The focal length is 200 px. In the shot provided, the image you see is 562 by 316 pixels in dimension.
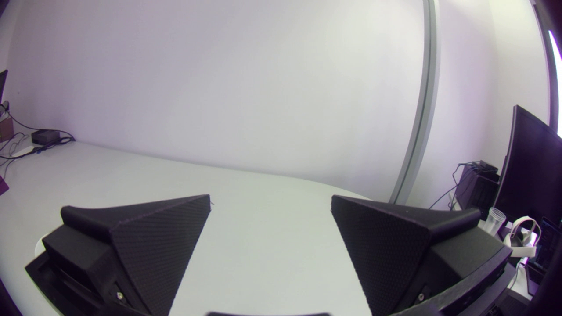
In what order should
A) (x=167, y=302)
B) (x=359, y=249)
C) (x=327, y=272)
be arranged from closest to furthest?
(x=167, y=302) < (x=359, y=249) < (x=327, y=272)

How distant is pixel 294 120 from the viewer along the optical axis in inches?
29.37

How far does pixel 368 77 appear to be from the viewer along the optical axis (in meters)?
0.714

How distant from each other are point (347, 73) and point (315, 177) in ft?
1.456

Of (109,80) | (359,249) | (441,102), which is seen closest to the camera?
(359,249)

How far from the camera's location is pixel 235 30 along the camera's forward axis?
61.8 cm

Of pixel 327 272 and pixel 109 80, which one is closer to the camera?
pixel 327 272

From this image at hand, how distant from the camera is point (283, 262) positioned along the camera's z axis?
1.181ft

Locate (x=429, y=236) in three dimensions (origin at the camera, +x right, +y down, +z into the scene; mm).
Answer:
(44, 25, 40)

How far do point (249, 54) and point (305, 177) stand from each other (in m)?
0.529

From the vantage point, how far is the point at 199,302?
23.3cm

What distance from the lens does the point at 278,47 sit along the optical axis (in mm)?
656

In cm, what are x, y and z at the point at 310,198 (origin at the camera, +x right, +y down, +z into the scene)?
(12.1, 16.5, 64.4)

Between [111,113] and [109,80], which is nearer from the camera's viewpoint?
[109,80]

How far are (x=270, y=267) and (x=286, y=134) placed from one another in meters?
0.512

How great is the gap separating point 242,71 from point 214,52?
0.126m

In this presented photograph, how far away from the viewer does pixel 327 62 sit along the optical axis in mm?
686

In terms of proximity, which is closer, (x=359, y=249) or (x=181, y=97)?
(x=359, y=249)

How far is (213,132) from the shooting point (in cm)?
73.6

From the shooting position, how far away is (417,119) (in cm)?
57.1

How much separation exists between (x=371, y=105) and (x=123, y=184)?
0.959m

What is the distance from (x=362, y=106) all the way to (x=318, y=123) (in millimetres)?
198

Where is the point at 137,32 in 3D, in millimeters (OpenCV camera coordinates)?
(-540, -461, 564)
